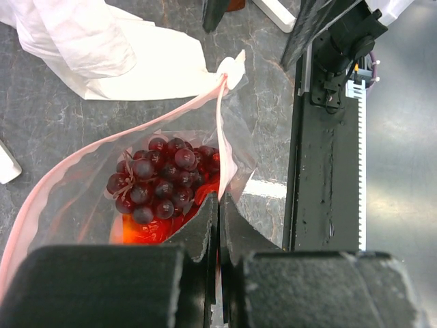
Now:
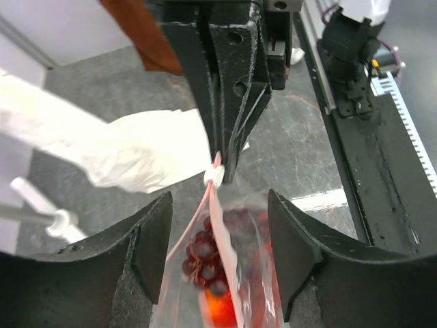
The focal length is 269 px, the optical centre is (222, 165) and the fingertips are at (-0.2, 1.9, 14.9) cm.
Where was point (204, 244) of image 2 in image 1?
[145, 162]
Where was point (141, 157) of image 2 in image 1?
[105, 31]
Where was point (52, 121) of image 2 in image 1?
out of view
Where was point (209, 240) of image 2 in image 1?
[152, 161]
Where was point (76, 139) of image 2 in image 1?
out of view
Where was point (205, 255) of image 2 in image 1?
[142, 174]
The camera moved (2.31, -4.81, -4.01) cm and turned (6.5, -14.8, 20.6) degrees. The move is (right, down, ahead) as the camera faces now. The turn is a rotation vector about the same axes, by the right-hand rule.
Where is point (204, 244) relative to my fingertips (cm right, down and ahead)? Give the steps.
In image 1: (145, 162)
Lens distortion: small
Corrected for the turn = (145, 162) rotated by (-6.5, 14.8, -20.6) degrees = (224, 206)
Shift in y = 206 - 244 = -38 px
Pixels from centre = 206 - 165 = 41 px
Depth = (focal length * move down - pixels from centre * move ahead) / shift = (269 * (-4.81) - 41 * (-4.01)) / (-38) = (-1293.89 - (-164.41)) / (-38) = -1129.48 / (-38) = 29.7 cm
Right of the camera = (x - centre x) * depth / focal length = (204 - 222) * 29.7 / 269 = -2.0 cm
Down from the camera = (y - centre y) * depth / focal length = (244 - 165) * 29.7 / 269 = 8.7 cm
Offset = (right, down, depth) - fingertips = (-2.0, 8.7, 29.7) - (-0.2, 1.9, 14.9) = (-1.8, 6.8, 14.8) cm
Is that point where the fingertips would close? no
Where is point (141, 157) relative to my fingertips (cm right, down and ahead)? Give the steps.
In image 1: (105, 31)
Lens distortion: small
Corrected for the turn = (105, 31) rotated by (-6.5, 14.8, -20.6) degrees = (154, 108)
Shift in y = 108 - 157 = -49 px
Pixels from centre = 108 - 165 = -57 px
Depth = (focal length * move down - pixels from centre * move ahead) / shift = (269 * (-4.81) - (-57) * (-4.01)) / (-49) = (-1293.89 - 228.57) / (-49) = -1522.46 / (-49) = 31.1 cm
Right of the camera = (x - centre x) * depth / focal length = (141 - 222) * 31.1 / 269 = -9.4 cm
Down from the camera = (y - centre y) * depth / focal length = (157 - 165) * 31.1 / 269 = -0.9 cm
Offset = (right, down, depth) - fingertips = (-9.4, -0.9, 31.1) - (-0.2, 1.9, 14.9) = (-9.2, -2.8, 16.2) cm
Is that point where the fingertips would close? no
